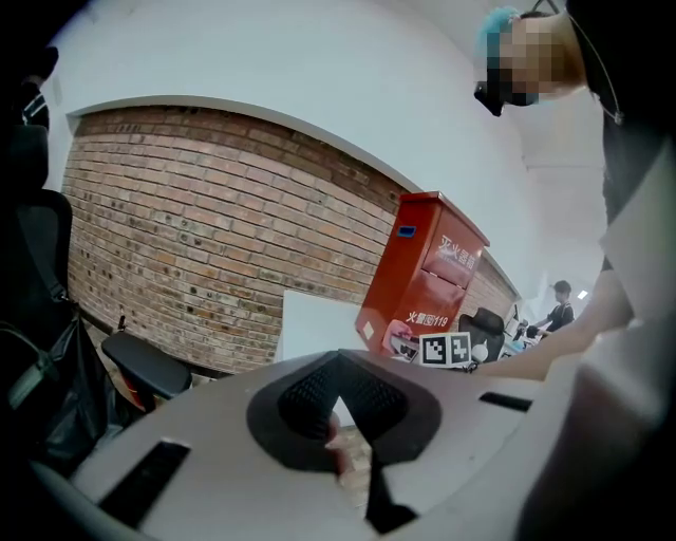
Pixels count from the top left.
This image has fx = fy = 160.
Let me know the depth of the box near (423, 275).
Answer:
About 430 millimeters.
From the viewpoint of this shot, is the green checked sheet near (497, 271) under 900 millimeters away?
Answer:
I can't spot any green checked sheet.
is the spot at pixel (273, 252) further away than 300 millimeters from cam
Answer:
Yep.
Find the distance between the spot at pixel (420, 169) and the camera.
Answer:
About 631 millimeters.
